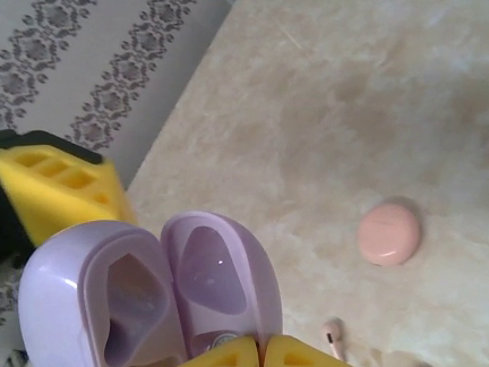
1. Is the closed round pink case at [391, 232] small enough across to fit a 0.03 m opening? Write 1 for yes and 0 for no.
0
